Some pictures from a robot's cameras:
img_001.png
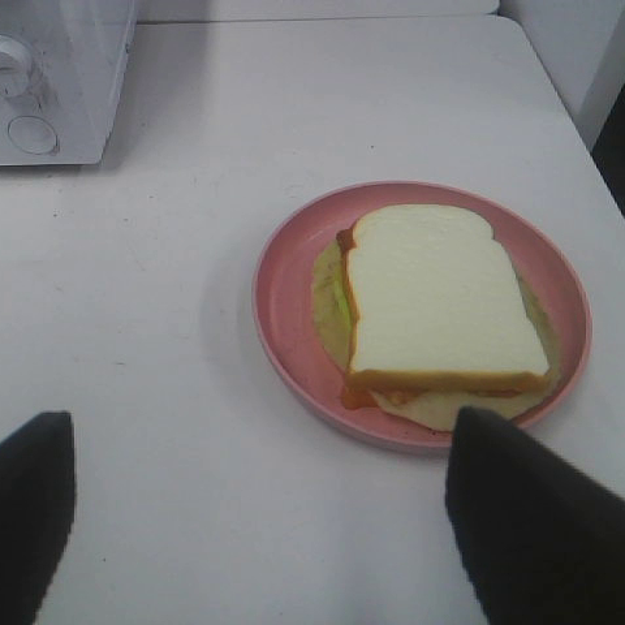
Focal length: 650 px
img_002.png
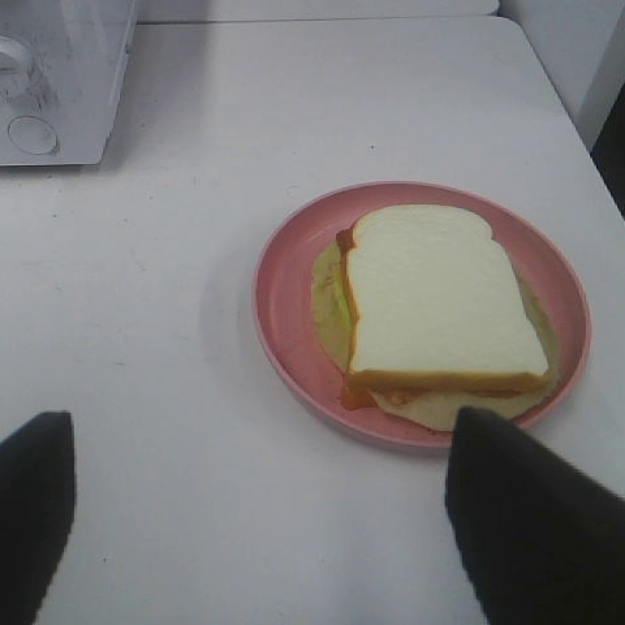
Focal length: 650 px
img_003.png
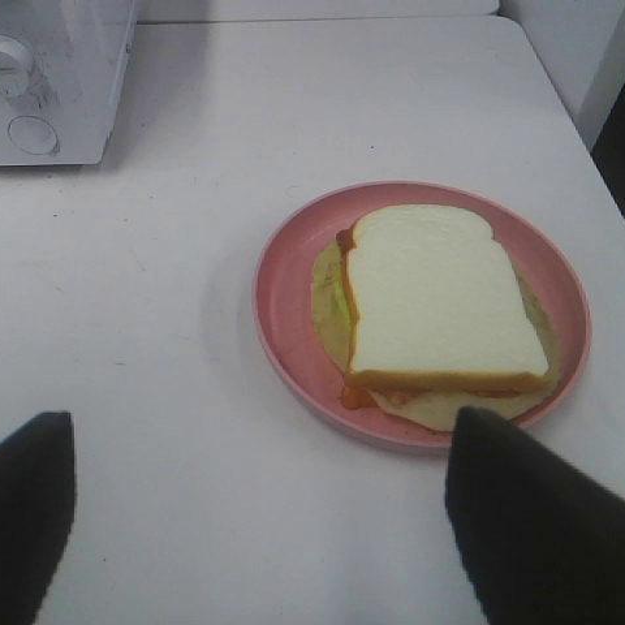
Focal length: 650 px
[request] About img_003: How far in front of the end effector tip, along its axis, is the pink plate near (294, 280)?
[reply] approx. 12.1in
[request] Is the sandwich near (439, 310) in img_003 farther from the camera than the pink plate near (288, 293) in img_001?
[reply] no
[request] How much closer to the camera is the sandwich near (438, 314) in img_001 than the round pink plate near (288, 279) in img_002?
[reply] 2.7in
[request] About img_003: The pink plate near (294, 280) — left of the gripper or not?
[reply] no
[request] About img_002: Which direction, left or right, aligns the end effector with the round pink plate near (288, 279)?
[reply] right
